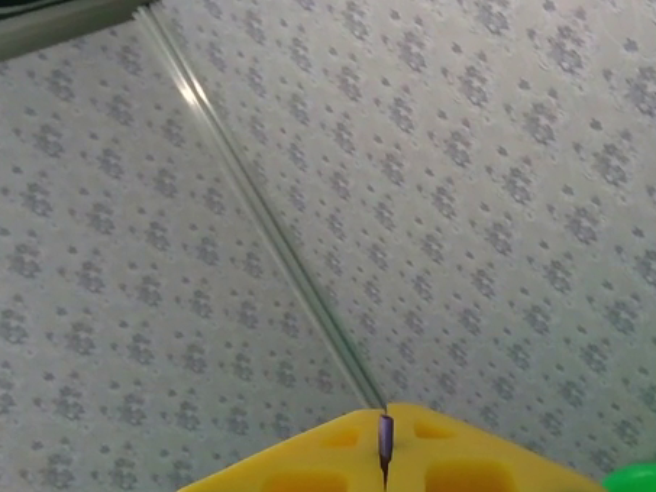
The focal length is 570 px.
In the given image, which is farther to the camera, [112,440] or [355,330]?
[355,330]

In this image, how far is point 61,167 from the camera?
83.8 centimetres

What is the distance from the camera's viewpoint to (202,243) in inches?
37.58

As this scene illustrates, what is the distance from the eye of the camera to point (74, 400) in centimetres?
81.5

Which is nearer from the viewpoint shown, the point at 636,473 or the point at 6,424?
the point at 636,473

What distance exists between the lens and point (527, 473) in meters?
0.07

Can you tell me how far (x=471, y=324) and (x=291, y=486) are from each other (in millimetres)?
804

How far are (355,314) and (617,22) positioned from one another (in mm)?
672

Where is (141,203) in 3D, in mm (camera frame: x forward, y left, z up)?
(903, 288, 67)

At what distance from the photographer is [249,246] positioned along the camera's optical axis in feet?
3.31

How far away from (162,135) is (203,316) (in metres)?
0.30

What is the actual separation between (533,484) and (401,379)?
1.02m

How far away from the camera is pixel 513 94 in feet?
1.96

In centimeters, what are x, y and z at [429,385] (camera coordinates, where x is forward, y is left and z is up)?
(99.9, -18.0, -24.7)

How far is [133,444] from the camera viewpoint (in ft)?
2.81

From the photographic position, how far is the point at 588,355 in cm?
72.2

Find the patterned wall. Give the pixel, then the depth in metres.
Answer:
(565,133), 0.582 metres
